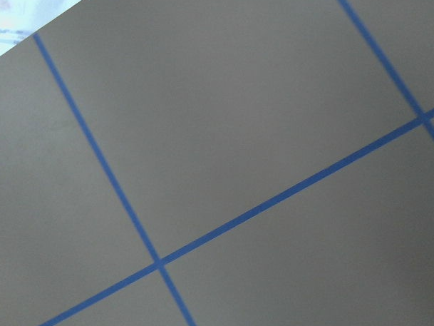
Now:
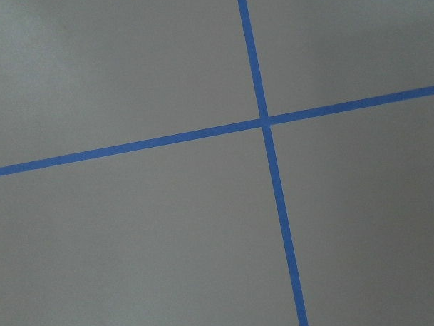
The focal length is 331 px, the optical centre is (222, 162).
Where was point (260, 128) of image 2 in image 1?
[157, 270]
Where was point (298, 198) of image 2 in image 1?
[203, 320]
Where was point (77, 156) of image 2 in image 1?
out of view
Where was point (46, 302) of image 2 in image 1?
out of view
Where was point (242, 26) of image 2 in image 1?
[116, 193]
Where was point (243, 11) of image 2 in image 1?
[113, 182]
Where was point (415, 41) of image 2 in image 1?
[253, 162]
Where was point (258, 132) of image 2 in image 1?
[155, 274]
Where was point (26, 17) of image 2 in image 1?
out of view
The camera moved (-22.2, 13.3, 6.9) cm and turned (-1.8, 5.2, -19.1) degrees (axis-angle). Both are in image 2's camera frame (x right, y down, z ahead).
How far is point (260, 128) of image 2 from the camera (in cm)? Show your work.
Same point in image 1: (157, 270)
Lens distortion: small
With the camera's turn undone = (157, 270) rotated by (1.8, -5.2, 19.1) degrees = (95, 229)
Parallax in x = 95 − 260 = -165 px
Pixels from centre = 95 − 222 = -127 px
Depth = (focal length × move right − pixels from centre × move ahead) / parallax = (331 × (-22.2) − (-127) × 6.9) / (-165) = (-7348.2 − (-876.3)) / (-165) = -6471.9 / (-165) = 39.2 cm
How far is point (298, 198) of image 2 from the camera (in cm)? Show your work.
Same point in image 1: (203, 320)
Lens distortion: small
With the camera's turn undone = (203, 320) rotated by (1.8, -5.2, 19.1) degrees = (124, 290)
Parallax in x = 124 − 298 = -174 px
Pixels from centre = 124 − 222 = -98 px
Depth = (focal length × move right − pixels from centre × move ahead) / parallax = (331 × (-22.2) − (-98) × 6.9) / (-174) = (-7348.2 − (-676.2)) / (-174) = -6672 / (-174) = 38.3 cm
